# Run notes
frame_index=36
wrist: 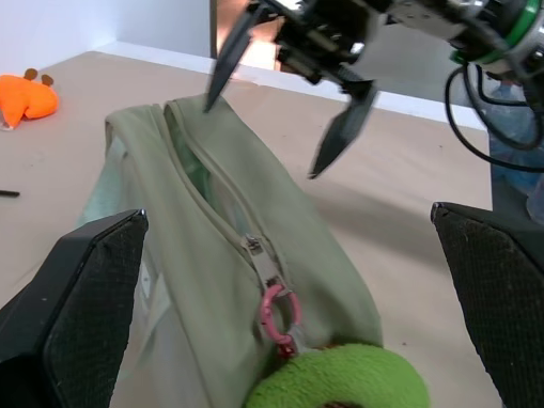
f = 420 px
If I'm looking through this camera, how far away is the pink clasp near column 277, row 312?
approx. 212mm
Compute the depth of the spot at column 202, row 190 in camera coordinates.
approx. 249mm
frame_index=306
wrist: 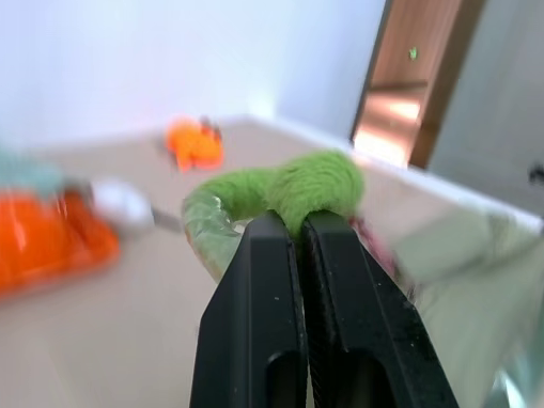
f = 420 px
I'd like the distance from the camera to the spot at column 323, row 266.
approx. 70mm
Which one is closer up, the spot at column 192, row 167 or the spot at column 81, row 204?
the spot at column 81, row 204
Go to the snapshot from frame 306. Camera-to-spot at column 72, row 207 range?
approx. 427mm
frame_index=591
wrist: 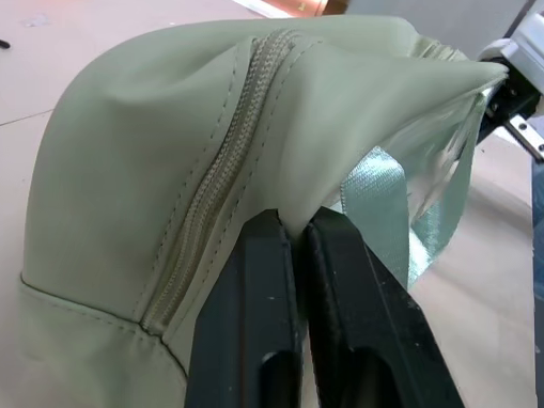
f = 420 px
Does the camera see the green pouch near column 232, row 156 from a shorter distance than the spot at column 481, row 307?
yes
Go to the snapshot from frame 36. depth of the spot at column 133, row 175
approx. 237mm
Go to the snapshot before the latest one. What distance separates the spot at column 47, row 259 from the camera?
approx. 364mm
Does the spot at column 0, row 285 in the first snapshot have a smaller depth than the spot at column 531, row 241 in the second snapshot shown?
no
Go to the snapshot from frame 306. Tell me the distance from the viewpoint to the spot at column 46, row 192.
approx. 452mm
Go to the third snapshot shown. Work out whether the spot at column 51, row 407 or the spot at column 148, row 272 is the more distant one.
the spot at column 51, row 407
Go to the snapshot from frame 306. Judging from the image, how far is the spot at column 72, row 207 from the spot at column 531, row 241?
approx. 403mm
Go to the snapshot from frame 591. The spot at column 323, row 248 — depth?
approx. 73mm
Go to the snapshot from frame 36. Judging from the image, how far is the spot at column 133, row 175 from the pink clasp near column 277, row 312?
approx. 111mm
